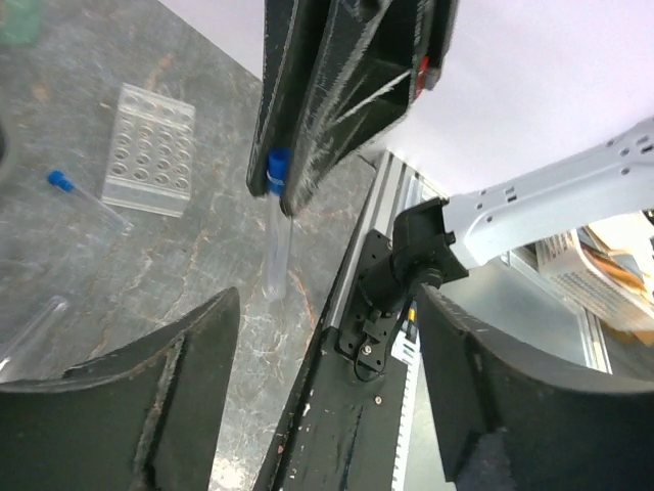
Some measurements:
Check whether the distance from the camera to point [301, 380] exceeds 20cm.
A. No
B. Yes
-> B.
Would you say point [170, 180] or point [230, 21] is farther from the camera?
A. point [230, 21]
B. point [170, 180]
-> A.
what is distance of point [456, 310] to the camera
A. 5.7cm
B. 11.7cm
-> B.
What is the direct line distance between point [230, 21] and point [578, 370]?
A. 67.9cm
B. 118.2cm
C. 39.0cm
D. 205.9cm
-> A.
What's the depth of point [556, 197] in this frame?
A. 79.2cm
B. 34.1cm
C. 22.4cm
D. 52.0cm
-> B.
Would point [246, 97] be farther from the viewpoint than point [578, 370]?
A. Yes
B. No
-> A.
What is the distance between point [246, 97] and point [556, 197], measured point to point?
A. 13.3cm
B. 42.9cm
C. 7.4cm
D. 23.9cm
-> B.
